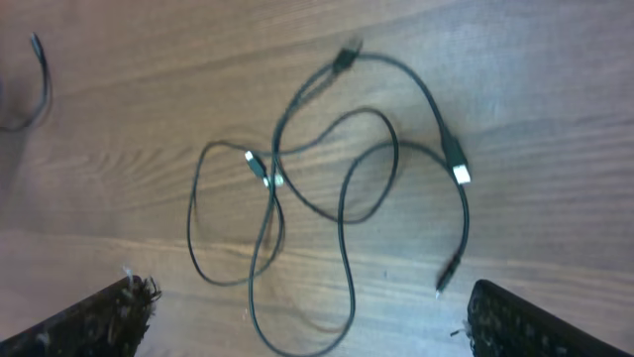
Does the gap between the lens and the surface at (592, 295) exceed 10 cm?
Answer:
yes
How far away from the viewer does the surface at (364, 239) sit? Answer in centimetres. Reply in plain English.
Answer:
Along the camera's viewing axis, the surface at (364, 239) is 32.4 cm out.
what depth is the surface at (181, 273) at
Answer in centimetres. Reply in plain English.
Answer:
The range from the camera to the surface at (181, 273) is 42.1 cm.
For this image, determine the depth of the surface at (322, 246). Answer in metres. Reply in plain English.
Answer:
Relative to the camera, the surface at (322, 246) sits at a depth of 0.341 m.
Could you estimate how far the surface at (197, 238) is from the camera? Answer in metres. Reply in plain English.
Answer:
Measured from the camera, the surface at (197, 238) is 0.401 m away.
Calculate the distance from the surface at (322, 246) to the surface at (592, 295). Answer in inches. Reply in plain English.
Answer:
The distance from the surface at (322, 246) to the surface at (592, 295) is 9.2 in.
